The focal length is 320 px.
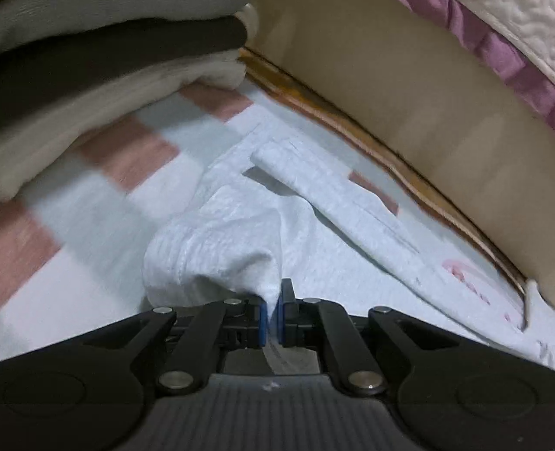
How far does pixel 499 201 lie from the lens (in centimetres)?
40.0

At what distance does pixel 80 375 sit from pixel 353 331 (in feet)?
0.228

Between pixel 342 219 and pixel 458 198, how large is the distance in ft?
1.000

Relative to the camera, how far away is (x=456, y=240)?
1.157 ft

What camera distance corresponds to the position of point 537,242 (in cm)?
39.1

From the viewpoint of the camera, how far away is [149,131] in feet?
0.787

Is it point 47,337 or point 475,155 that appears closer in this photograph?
point 47,337

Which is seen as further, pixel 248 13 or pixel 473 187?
pixel 473 187

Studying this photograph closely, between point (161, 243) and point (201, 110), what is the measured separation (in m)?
0.173

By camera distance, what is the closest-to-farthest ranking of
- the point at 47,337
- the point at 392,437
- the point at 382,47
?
1. the point at 392,437
2. the point at 47,337
3. the point at 382,47

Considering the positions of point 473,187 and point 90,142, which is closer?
point 90,142

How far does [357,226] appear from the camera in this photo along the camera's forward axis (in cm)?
23.7

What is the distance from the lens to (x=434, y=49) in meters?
0.334

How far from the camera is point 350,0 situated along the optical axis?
1.134 feet

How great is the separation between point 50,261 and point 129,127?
0.412ft

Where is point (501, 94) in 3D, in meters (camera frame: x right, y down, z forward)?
(0.289, -0.164, 0.318)

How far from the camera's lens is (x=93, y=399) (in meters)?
0.050

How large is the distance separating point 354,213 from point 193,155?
0.134 m

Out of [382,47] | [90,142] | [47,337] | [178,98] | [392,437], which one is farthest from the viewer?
[382,47]

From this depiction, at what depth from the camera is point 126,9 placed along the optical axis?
0.560ft

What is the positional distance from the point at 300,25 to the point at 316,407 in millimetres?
474

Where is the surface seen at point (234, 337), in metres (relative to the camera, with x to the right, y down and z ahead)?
(-0.013, 0.035, 0.098)

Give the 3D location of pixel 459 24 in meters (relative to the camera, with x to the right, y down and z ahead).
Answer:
(0.222, -0.239, 0.290)
